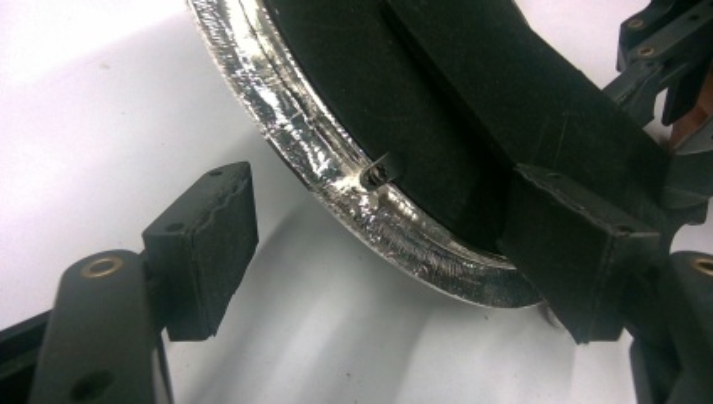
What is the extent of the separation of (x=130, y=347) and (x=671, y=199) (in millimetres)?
162

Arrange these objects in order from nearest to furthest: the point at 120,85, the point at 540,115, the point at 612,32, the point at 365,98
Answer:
the point at 365,98, the point at 540,115, the point at 120,85, the point at 612,32

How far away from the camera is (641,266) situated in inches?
2.73

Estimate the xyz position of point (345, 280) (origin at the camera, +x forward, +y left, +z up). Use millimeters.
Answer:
(116, 4, -25)

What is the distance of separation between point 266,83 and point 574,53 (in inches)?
10.52

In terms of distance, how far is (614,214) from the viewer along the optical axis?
0.074 meters

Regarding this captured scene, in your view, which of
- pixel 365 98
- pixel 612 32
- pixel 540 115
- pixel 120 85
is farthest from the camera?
pixel 612 32

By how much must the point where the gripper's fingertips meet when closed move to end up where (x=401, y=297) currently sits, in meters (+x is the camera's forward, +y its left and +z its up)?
(0.010, -0.010, -0.035)

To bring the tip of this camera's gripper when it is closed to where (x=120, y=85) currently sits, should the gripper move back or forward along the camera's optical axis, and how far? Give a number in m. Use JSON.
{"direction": "forward", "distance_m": 0.025}

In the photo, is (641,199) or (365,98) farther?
(641,199)

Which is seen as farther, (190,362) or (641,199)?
(641,199)

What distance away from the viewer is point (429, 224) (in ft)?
0.301

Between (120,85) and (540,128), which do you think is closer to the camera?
(540,128)

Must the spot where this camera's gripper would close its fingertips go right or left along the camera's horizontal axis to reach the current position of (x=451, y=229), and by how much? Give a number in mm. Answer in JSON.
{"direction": "right", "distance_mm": 20}

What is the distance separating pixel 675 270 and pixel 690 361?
1.6cm

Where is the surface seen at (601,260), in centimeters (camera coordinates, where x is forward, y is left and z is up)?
(7.0, -4.7, -1.1)

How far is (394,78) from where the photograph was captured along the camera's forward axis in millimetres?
91

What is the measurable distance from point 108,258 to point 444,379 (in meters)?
0.092

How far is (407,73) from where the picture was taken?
0.093 metres

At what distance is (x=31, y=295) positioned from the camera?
0.090m

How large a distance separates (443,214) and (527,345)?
63mm

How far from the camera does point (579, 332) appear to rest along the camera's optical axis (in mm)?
76

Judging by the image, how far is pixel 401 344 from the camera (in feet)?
0.357

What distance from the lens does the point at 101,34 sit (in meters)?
0.144

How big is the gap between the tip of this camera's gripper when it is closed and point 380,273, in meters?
0.031

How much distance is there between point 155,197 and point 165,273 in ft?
0.177

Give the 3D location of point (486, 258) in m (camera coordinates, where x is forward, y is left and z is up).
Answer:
(0.098, -0.035, -0.015)
